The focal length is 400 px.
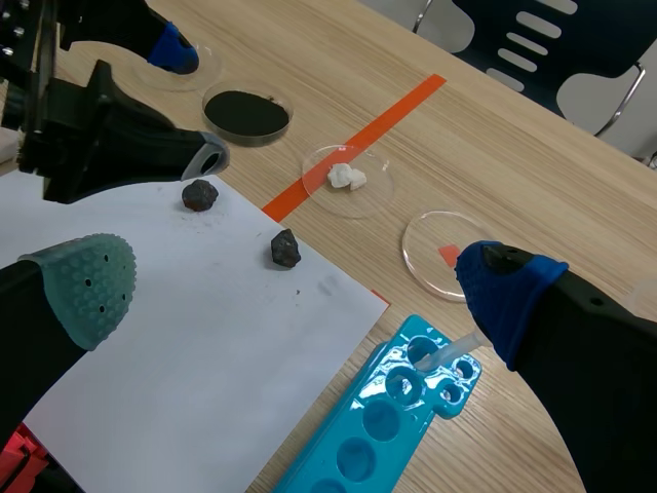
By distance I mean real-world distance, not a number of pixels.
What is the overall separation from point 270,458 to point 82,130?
0.671 feet

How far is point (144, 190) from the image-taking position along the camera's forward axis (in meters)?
0.33

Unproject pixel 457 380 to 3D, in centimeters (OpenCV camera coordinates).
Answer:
(6.6, 7.3, 21.6)

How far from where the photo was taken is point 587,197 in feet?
1.43

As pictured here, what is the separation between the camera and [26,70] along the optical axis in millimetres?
162

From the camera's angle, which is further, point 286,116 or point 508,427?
point 286,116

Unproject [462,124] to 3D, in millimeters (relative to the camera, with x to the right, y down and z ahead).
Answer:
(148, -139, 466)

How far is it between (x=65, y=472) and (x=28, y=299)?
0.21 meters

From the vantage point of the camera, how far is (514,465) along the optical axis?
267 millimetres

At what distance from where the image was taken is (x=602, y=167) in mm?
471

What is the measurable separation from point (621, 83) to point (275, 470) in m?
1.58

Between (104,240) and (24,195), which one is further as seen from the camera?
(24,195)

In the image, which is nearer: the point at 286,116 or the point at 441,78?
the point at 286,116

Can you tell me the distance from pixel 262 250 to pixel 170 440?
0.15 meters

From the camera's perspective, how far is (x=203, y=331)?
278 millimetres

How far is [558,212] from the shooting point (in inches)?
16.31

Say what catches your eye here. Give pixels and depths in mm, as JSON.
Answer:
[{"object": "rack", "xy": [395, 412], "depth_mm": 201}]

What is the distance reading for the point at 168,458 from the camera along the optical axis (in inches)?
9.17
